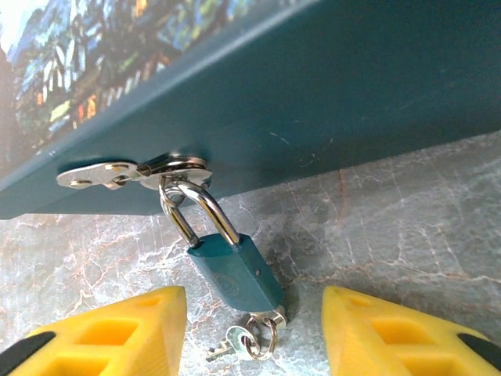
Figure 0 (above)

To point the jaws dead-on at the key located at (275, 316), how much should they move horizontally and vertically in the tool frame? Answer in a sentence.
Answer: Move 7 millimeters right and 15 millimeters down to align with the key located at (275, 316).
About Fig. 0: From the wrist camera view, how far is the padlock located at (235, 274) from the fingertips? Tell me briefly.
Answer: Something like 10 millimeters.
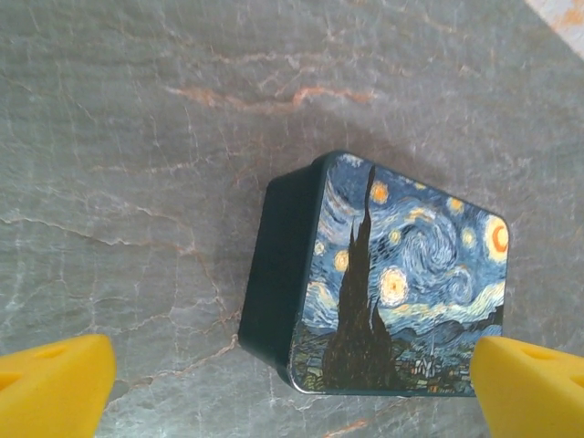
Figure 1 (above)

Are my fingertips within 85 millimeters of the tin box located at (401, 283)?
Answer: no
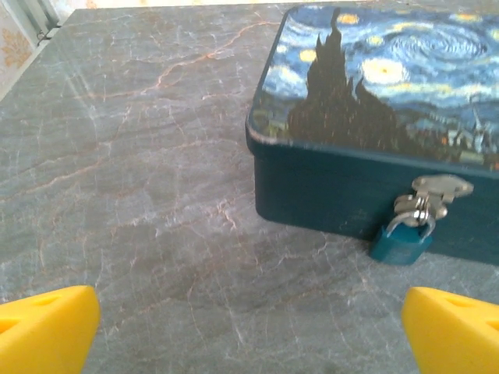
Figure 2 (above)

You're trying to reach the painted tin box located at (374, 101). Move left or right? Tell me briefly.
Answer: Going by the photo, right.
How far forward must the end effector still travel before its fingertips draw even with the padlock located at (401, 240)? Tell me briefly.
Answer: Close to 59 millimeters.
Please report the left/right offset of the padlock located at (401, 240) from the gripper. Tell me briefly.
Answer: For the padlock located at (401, 240): 77 millimeters right.
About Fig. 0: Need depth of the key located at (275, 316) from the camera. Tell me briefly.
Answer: About 107 millimeters.
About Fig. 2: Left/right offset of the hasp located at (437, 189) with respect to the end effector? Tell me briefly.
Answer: Around 78 millimeters right.
